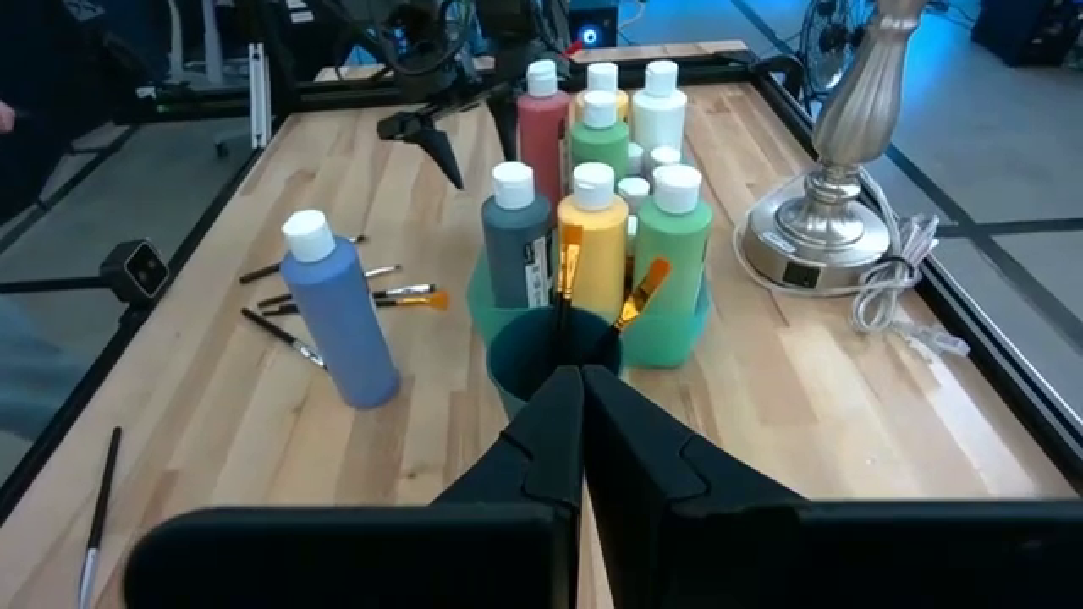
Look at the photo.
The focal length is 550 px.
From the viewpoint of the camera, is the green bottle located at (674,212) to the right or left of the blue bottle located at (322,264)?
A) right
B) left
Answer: A) right
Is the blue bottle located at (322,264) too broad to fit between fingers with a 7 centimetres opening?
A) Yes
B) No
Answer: B) No
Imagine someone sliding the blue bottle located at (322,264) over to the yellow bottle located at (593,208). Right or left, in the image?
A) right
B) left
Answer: A) right
